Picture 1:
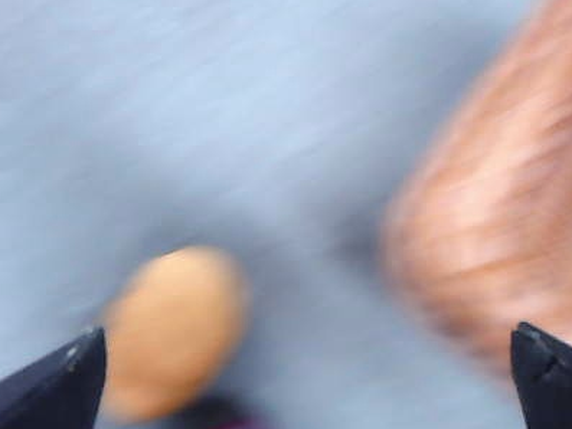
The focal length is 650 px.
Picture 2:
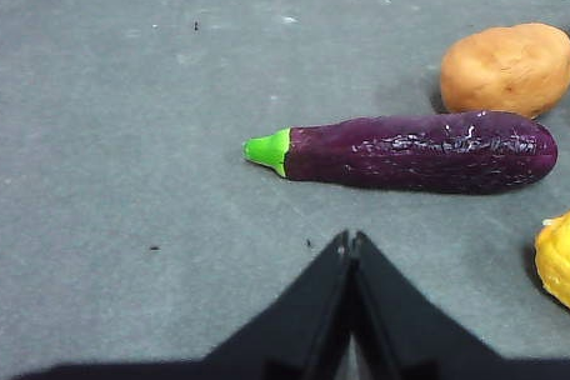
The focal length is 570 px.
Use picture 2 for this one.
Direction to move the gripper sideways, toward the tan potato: right.
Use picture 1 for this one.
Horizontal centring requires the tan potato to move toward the right.
